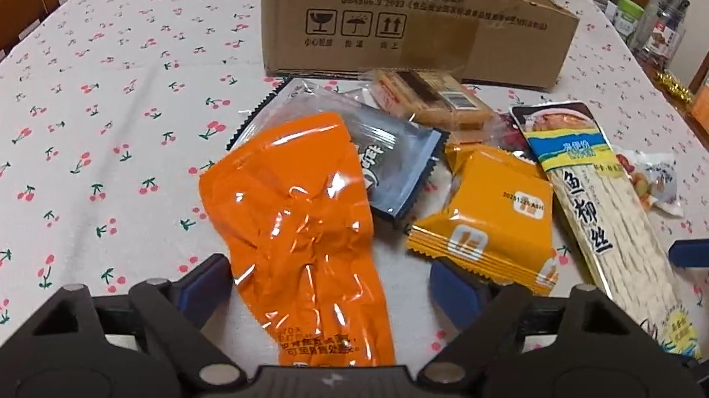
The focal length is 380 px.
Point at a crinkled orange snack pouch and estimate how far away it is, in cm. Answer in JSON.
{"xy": [286, 200], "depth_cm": 14.8}
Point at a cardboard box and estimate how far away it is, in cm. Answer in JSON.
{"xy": [352, 3], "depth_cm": 23.5}
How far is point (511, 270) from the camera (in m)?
0.15
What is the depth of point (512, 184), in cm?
17.4
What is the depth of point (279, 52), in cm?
25.6
